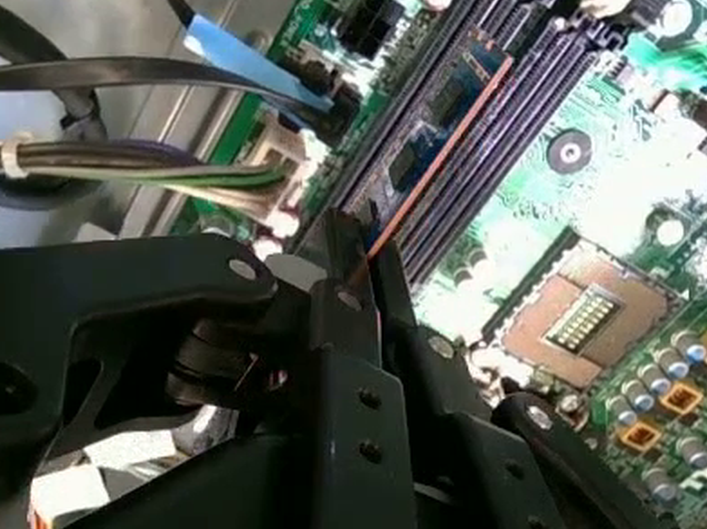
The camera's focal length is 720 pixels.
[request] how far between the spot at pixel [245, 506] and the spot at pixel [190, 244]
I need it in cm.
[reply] approx 4.9 cm
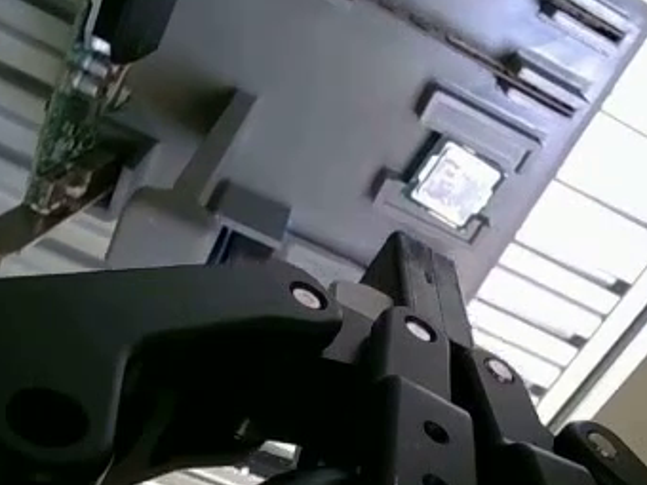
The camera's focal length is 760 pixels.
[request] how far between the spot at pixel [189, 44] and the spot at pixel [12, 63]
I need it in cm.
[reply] approx 8.7 cm
